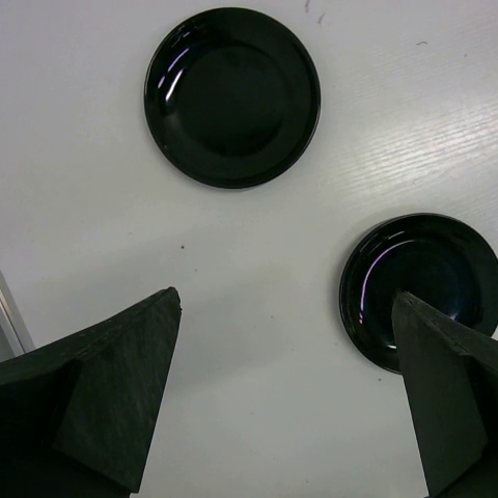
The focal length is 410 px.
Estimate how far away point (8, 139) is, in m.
0.361
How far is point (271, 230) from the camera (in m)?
0.373
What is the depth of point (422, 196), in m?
0.372
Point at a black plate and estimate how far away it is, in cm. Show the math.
Position in the image: (233, 90)
Edges: (169, 35), (295, 161)
Apparent size = √((295 − 169)² + (161 − 35)²) = 178 px
Actual size ≈ 15.0 cm
Depth = focal length × actual size ÷ apparent size = 410 × 15.0 ÷ 178 = 34.6 cm
